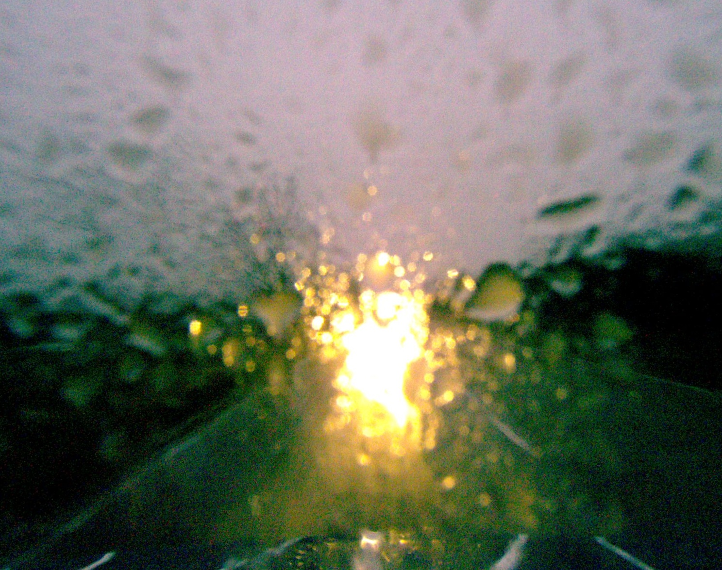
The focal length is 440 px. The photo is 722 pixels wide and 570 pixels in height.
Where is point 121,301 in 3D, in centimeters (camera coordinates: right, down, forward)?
(-753, 56, 1418)

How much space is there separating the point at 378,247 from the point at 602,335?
17.7 meters

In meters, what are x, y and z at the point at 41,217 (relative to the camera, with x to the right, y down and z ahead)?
(-8.65, -1.79, 12.43)

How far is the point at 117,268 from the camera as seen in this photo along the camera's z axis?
47.4 ft

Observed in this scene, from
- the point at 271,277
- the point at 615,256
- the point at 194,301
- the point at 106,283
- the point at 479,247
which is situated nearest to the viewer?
the point at 479,247

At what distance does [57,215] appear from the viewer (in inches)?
484

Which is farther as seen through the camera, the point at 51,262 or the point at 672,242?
the point at 672,242

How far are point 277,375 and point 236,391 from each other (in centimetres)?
245

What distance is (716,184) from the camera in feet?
55.6

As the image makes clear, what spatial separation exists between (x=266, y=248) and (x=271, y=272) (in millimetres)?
1678

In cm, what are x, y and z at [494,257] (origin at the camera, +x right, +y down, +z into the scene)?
(72, -14, 237)

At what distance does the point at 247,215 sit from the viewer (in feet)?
77.3

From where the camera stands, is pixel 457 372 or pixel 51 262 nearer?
pixel 457 372

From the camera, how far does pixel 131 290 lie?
15807 mm

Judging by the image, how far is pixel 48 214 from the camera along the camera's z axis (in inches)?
535

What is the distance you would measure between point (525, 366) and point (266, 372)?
280 inches

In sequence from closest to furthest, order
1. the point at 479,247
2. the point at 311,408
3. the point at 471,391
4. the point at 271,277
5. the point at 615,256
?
the point at 479,247 < the point at 311,408 < the point at 471,391 < the point at 615,256 < the point at 271,277

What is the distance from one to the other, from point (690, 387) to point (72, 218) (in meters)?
16.2

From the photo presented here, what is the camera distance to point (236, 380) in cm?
1099

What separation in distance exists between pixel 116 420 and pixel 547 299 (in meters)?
25.0

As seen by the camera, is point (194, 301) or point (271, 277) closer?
point (194, 301)

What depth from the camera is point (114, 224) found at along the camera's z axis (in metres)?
15.6

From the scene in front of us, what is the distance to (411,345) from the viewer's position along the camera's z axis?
19.8 metres
